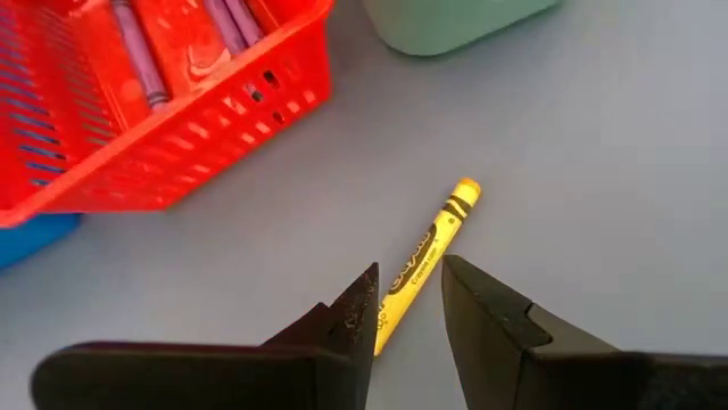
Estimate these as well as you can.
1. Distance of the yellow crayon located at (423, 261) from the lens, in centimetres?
12.6 cm.
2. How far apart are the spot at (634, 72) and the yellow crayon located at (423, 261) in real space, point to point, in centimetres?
10.6 cm.
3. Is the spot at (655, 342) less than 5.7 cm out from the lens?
No.
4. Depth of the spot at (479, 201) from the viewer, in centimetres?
13.5 cm.
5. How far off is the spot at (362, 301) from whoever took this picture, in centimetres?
7.5 cm.
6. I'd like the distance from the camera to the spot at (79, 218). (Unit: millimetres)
159 mm.
